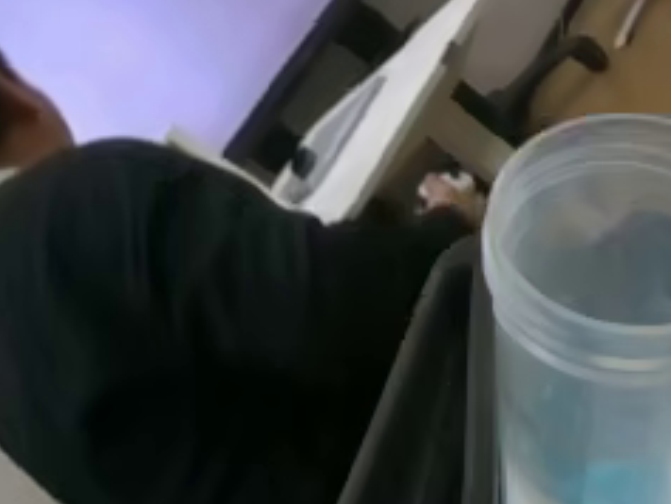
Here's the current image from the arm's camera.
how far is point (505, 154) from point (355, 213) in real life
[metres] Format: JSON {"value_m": 0.38}
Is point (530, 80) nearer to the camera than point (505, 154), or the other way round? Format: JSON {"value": "point (505, 154)"}
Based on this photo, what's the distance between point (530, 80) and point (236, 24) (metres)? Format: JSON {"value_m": 1.01}
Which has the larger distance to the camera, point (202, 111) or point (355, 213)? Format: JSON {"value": "point (202, 111)"}
